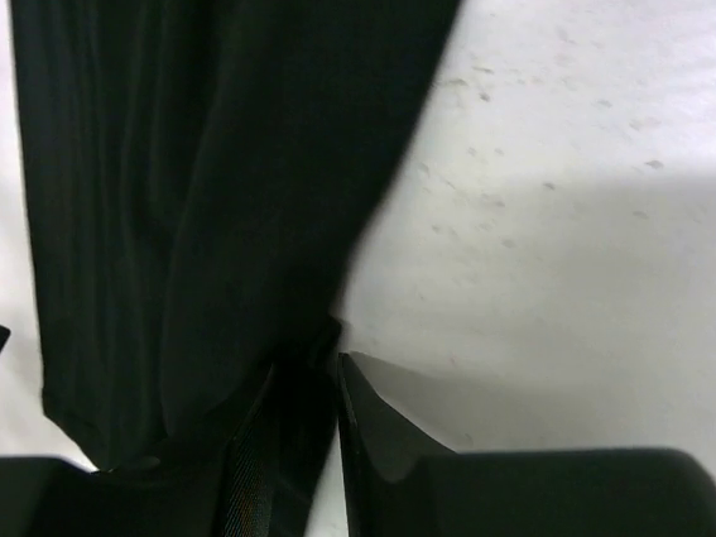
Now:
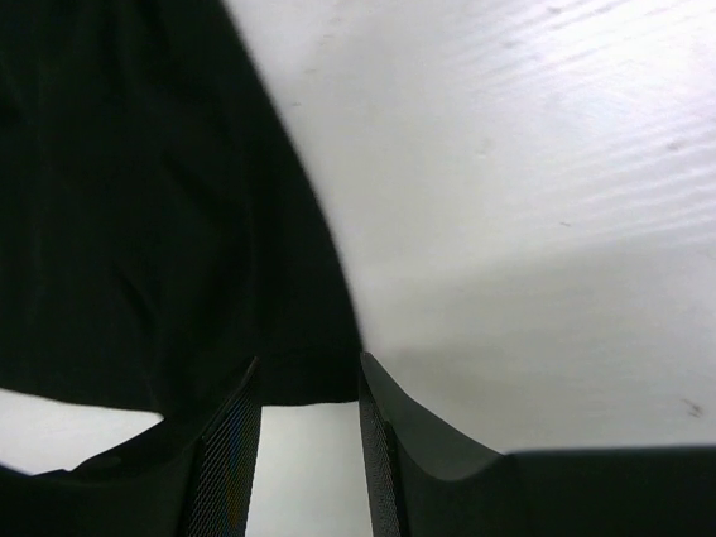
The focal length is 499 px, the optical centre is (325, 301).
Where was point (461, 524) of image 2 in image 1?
on the gripper
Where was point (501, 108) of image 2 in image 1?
out of view
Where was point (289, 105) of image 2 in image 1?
out of view
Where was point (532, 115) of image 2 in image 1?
out of view
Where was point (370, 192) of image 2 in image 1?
out of view
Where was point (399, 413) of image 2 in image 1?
on the gripper
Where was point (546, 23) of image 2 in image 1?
out of view
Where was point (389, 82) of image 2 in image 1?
out of view
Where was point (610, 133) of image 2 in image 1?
out of view
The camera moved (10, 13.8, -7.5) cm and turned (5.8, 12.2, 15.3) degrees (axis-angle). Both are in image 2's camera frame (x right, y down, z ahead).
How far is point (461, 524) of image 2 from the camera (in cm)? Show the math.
Match in image 1: it moves with the camera, so can't triangulate
Depth ≈ 4.9 cm
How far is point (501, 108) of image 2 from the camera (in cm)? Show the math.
Match in image 1: out of view, so can't triangulate
Depth ≈ 14.3 cm
